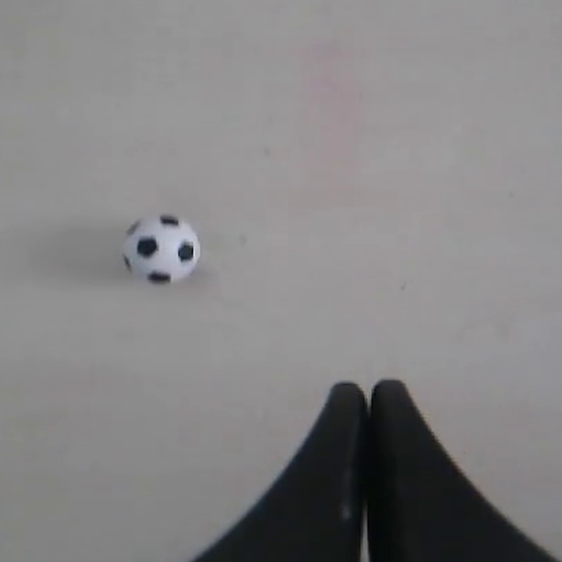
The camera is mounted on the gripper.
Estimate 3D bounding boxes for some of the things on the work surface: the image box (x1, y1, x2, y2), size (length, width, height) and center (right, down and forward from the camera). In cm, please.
- small soccer ball: [123, 215, 200, 284]; [3.2, 3.0, 3.8]; [-5.3, -1.2, 34.4] cm

